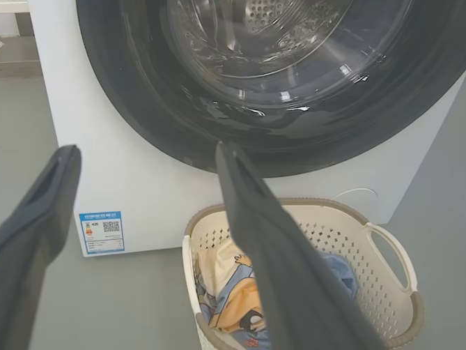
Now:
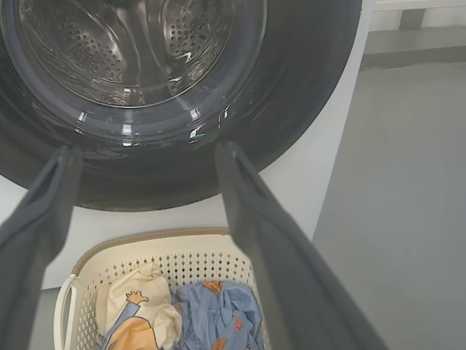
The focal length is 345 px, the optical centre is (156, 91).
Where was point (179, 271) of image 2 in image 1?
hidden
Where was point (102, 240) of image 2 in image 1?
[208, 205]
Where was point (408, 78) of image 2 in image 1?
hidden
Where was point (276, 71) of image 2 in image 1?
[414, 47]
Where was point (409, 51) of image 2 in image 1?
hidden
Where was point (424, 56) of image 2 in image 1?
out of view
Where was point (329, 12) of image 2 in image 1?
out of view
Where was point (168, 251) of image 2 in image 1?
hidden
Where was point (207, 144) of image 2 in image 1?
[332, 116]
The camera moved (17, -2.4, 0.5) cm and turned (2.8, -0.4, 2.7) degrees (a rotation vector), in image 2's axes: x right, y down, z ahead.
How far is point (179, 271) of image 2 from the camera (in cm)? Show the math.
Match in image 1: hidden, so can't triangulate
Depth by eye ≈ 54.6 cm
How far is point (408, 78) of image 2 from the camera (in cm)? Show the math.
Match in image 1: hidden, so can't triangulate
Depth by eye ≈ 123.6 cm
